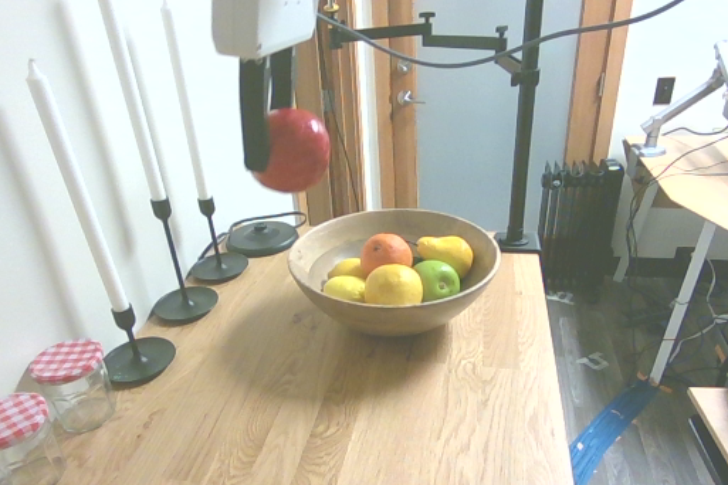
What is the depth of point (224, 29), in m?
0.380
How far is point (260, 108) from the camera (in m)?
0.455
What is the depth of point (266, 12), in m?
0.385
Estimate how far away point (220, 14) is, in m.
0.377
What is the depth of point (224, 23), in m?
0.378
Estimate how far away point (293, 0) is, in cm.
45.5
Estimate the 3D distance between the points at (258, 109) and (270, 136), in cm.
2.7
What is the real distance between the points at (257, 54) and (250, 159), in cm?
11.1
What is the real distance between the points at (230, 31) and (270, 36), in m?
0.034
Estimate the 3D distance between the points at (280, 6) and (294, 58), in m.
0.100
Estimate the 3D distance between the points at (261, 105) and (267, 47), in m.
0.059
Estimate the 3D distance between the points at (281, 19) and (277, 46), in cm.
2.1
